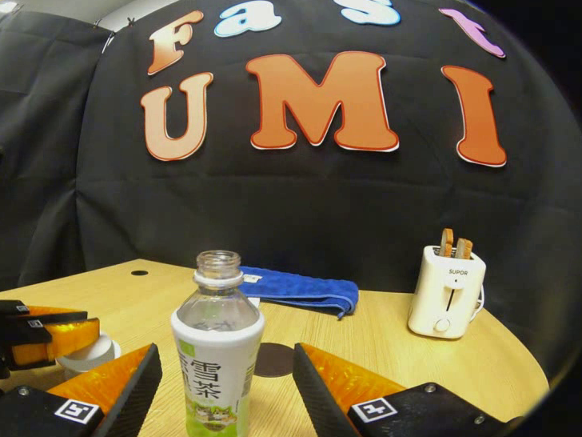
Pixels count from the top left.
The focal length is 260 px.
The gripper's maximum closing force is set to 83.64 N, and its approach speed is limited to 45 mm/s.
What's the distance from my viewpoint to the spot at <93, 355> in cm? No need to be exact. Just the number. 16
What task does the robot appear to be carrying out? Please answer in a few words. Handling an open bottle
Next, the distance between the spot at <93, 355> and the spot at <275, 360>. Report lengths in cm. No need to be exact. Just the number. 22
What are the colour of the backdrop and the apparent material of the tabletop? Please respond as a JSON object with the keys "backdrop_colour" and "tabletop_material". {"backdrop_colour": "black", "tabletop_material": "light wood"}
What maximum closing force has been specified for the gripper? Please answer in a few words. 83.64 N
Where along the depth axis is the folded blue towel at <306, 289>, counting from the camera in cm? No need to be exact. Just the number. 49
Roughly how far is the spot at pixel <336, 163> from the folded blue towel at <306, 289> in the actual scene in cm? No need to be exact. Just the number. 30
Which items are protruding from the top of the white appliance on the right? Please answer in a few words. Two slices of bread
